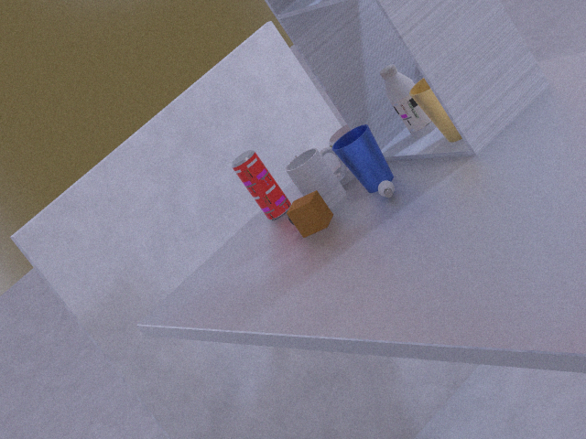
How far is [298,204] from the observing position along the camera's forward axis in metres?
2.29

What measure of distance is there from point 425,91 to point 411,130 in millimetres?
119

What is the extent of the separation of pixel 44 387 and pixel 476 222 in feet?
11.10

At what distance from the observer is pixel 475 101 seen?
214.5 centimetres

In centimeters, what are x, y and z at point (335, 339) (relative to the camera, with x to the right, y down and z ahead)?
(6.1, 17.2, 186.6)

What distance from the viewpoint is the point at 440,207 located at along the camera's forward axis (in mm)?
2046

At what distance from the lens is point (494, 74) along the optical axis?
216.3 cm

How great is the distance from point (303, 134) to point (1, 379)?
290.7cm

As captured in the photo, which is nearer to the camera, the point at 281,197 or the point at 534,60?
the point at 534,60

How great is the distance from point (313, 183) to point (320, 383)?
29.34 inches

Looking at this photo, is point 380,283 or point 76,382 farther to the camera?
point 76,382

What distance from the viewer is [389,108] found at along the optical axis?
96.02 inches

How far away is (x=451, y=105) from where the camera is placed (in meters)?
2.12

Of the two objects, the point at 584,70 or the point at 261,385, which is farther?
the point at 261,385

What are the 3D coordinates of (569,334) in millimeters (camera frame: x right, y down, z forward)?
(316, 131, 1494)

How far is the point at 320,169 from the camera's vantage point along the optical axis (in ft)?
7.65

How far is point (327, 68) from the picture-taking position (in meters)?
2.38
